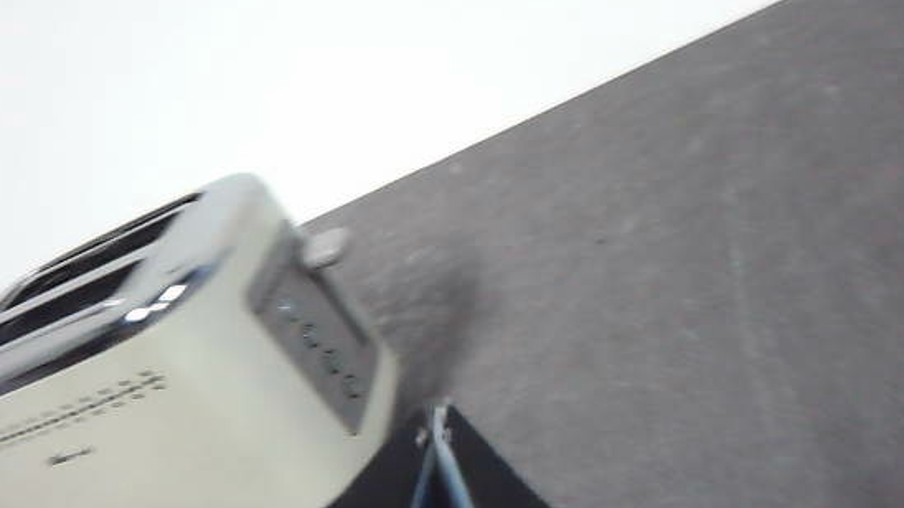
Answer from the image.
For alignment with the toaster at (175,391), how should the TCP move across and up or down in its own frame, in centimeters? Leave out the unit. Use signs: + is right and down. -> [-12.9, 11.1]
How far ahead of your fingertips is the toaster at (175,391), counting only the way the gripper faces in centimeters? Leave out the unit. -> 22.0
